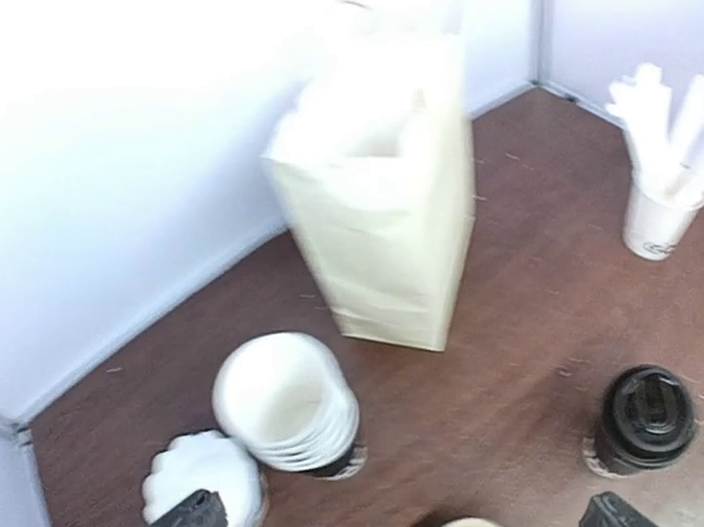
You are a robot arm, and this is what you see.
After turning this image 90 degrees to the left, is the lid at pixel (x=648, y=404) in the top or bottom half?
Answer:
top
If every pixel's y were replaced by height minus y, which side would the lid land on, left or right?
Answer:
right
